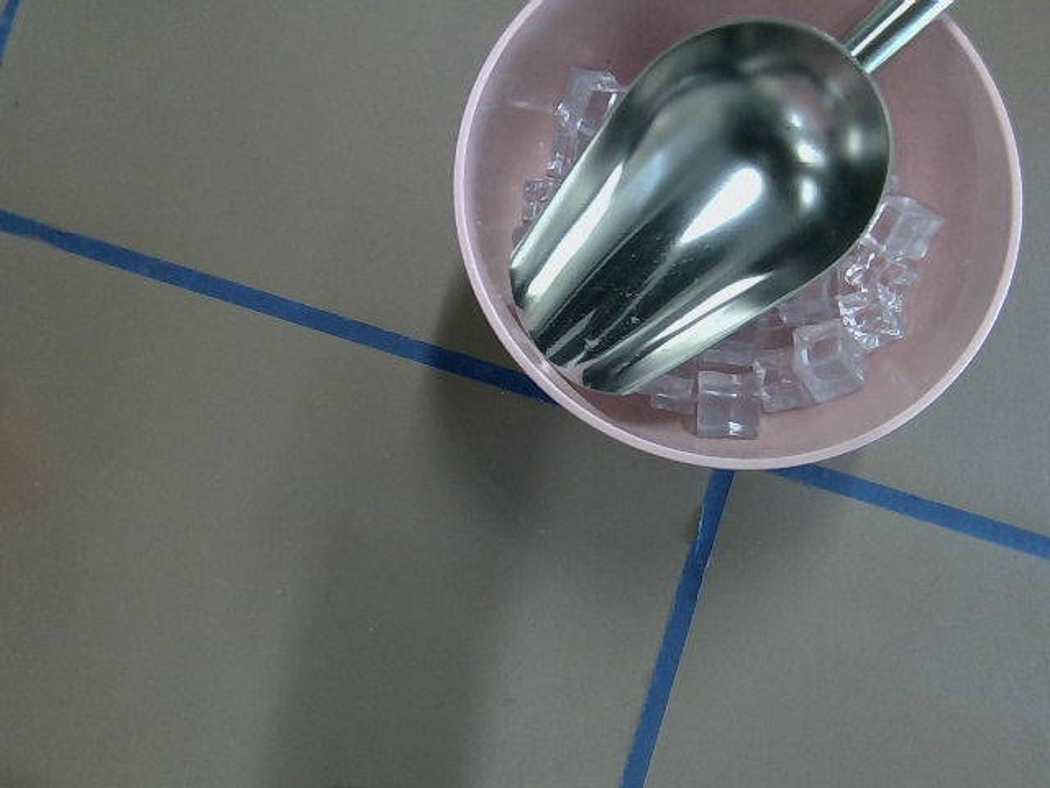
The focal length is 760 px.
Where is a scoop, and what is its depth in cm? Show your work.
Pixel: (734, 173)
Endpoints: (643, 73), (833, 263)
Size in the image = sqrt((833 - 643)^2 + (263 - 73)^2) = 269 px
Physical size ≈ 9.8 cm
Depth = focal length * physical size / size in the image = 760 * 9.8 / 269 = 27.7 cm
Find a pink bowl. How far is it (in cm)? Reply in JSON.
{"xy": [954, 138], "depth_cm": 29.3}
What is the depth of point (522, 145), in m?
0.316
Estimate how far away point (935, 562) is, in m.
0.347
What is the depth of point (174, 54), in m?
0.373
